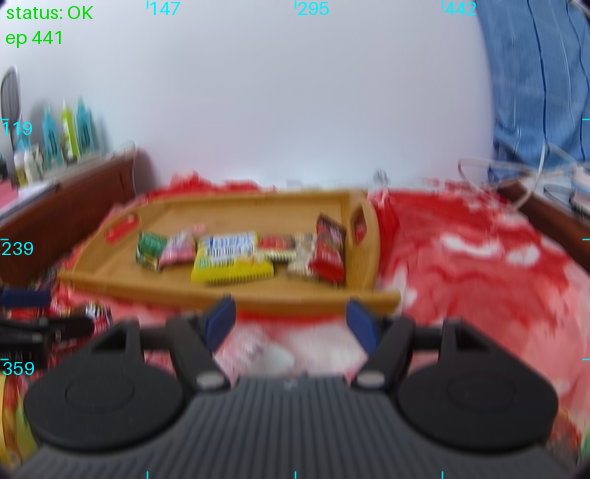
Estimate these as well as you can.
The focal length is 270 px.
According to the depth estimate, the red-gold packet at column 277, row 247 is 10.6 inches from the camera.
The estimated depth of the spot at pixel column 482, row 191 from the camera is 20.4 inches.
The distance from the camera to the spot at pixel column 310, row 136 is 24.7 inches.
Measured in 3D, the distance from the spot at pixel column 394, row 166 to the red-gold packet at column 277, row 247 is 19.0 inches.
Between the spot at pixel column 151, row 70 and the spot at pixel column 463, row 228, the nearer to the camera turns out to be the spot at pixel column 463, row 228.
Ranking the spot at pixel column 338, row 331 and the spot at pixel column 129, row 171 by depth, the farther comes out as the spot at pixel column 129, row 171.
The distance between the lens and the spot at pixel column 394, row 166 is 24.8 inches.
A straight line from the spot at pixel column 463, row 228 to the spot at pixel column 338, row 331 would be 10.5 inches long.
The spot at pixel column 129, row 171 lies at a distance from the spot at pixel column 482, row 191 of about 34.8 inches.
